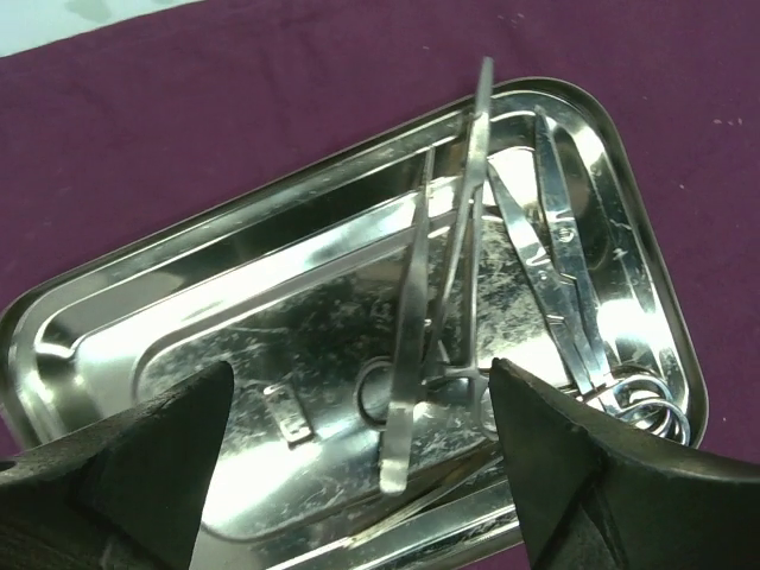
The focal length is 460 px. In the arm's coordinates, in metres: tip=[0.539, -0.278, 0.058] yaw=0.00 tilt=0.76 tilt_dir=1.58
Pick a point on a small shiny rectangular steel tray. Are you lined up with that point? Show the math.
Small shiny rectangular steel tray: pixel (276, 284)
Spot straight below the gripper: (365, 344)
Gap right in the image ≈ -0.034 m
Gap up in the image ≈ 0.023 m
Image right, in the arm's axes = (cos(yaw), sin(yaw)) = (cos(0.00), sin(0.00)) = (1.000, 0.000)
Image up, in the arm's axes = (-sin(yaw), cos(yaw)) = (0.000, 1.000)
Move = gap right × image right + gap up × image up = -0.034 × (1.000, 0.000) + 0.023 × (0.000, 1.000) = (-0.034, 0.023) m
New position = tip + move = (0.539, -0.278) + (-0.034, 0.023) = (0.505, -0.255) m
Distance to move = √((-0.034)² + 0.023²) = 0.041 m
Lined up (within 0.02 m)? 0.041 ≥ 0.02, so no
